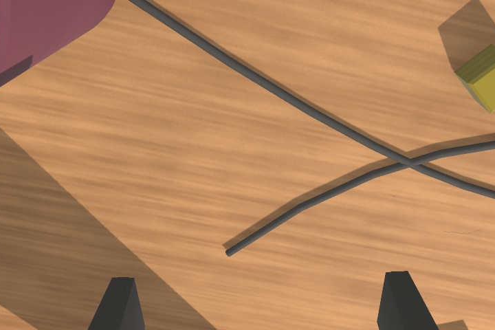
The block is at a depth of 20 cm.
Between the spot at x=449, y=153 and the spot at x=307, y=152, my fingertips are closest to the spot at x=307, y=152.
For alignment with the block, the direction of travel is right.
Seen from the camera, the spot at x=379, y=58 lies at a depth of 21 cm.
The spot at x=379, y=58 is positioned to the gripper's right.
